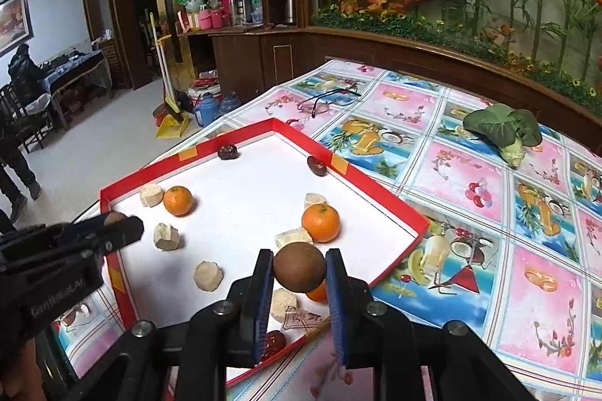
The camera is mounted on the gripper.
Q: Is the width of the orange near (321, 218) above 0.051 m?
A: No
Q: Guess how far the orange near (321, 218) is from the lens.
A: ~0.228 m
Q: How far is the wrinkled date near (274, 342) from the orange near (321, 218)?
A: ~0.109 m
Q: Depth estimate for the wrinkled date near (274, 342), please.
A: ~0.163 m
